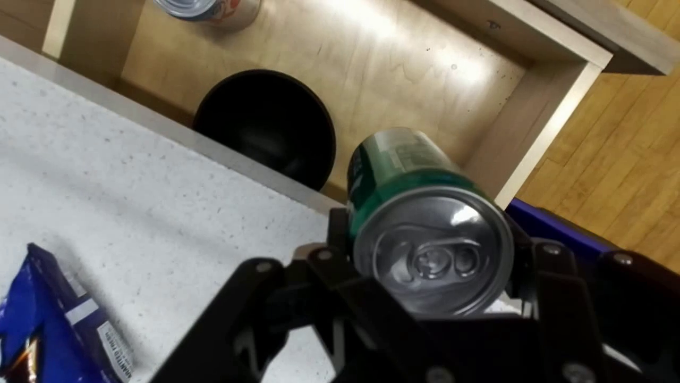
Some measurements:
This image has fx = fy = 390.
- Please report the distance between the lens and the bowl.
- Roughly 352 millimeters
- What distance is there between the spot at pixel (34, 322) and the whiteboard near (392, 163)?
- I'd need a view that shows the whiteboard, and this one doesn't.
